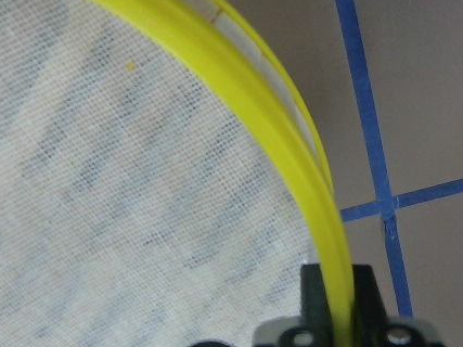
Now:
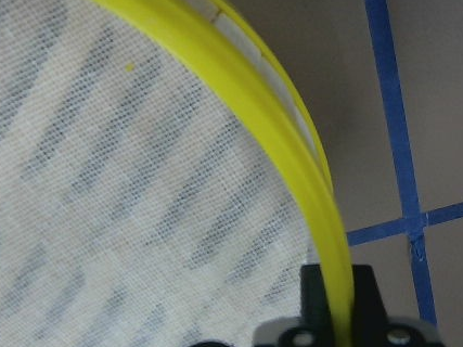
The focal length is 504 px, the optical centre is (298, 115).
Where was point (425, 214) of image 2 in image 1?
[396, 197]
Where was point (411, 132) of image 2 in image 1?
[381, 126]
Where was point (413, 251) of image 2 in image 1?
[386, 230]
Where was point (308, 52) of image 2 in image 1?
[292, 57]
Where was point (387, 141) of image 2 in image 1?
[361, 133]
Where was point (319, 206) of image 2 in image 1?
moved
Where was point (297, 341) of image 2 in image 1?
on the gripper
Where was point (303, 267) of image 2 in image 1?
moved
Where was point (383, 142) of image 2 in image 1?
[357, 134]
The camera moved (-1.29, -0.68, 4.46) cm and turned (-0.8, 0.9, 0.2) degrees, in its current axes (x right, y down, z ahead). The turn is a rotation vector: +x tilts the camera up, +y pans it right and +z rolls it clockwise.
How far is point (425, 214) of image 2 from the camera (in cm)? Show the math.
In image 1: (396, 197)
Lens distortion: small
Corrected for the turn = (396, 197) rotated by (0.8, -0.9, -0.2) degrees = (388, 189)
Parallax in x = 388 - 425 = -37 px
Pixels from centre = 388 - 298 = 90 px
Depth = (focal length × move right - pixels from centre × move ahead) / parallax = (504 × (-1.29) - 90 × 4.46) / (-37) = (-650.16 - 401.4) / (-37) = -1051.56 / (-37) = 28.4 cm
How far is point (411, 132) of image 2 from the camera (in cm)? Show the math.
In image 1: (381, 126)
Lens distortion: small
Corrected for the turn = (381, 126) rotated by (0.8, -0.9, -0.2) degrees = (373, 119)
Parallax in x = 373 - 411 = -38 px
Pixels from centre = 373 - 298 = 75 px
Depth = (focal length × move right - pixels from centre × move ahead) / parallax = (504 × (-1.29) - 75 × 4.46) / (-38) = (-650.16 - 334.5) / (-38) = -984.66 / (-38) = 25.9 cm
